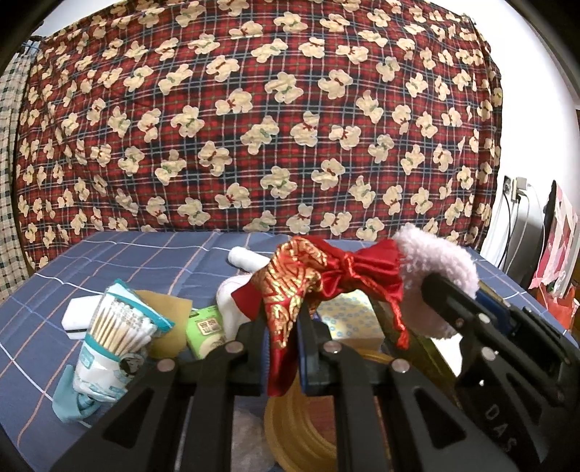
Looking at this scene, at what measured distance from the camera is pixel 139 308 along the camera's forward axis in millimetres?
141

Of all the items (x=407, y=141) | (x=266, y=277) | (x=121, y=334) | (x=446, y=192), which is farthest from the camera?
(x=446, y=192)

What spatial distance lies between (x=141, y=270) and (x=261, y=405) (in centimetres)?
29.7

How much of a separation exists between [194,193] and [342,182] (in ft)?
1.076

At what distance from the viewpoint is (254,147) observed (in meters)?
0.416

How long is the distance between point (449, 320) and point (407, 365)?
4.4cm

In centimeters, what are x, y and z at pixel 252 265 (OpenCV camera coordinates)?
(-4.9, 2.7, 34.4)

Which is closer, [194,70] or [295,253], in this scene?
[295,253]

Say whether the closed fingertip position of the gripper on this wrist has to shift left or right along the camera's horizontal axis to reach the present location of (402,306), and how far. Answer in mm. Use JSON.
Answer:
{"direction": "right", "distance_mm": 75}

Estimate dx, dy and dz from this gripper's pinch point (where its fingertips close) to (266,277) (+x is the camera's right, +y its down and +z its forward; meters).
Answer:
(-0.008, -0.021, -0.025)

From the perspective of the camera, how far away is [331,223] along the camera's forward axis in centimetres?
52.4

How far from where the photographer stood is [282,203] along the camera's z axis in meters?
0.483

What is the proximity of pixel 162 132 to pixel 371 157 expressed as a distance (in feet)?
1.539

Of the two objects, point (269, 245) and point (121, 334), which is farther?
point (269, 245)

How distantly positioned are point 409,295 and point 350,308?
8.7 cm

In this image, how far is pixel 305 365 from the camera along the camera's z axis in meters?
0.073

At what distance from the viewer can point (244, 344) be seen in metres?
0.082

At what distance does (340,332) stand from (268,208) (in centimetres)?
36.2

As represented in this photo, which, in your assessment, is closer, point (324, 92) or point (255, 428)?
point (255, 428)

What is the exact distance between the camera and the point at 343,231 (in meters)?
0.535

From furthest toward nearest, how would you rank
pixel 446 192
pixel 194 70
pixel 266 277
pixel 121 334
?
pixel 446 192
pixel 194 70
pixel 121 334
pixel 266 277

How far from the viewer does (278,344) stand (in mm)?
90

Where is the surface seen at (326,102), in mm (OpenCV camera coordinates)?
(90, -305, 385)

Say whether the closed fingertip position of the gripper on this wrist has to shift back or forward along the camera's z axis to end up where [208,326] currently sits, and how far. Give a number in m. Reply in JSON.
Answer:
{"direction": "forward", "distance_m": 0.066}

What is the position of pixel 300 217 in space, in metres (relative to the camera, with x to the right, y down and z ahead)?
(0.039, -0.072, 0.507)

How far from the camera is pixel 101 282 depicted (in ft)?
0.879

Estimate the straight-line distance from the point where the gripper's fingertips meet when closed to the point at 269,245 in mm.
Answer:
331
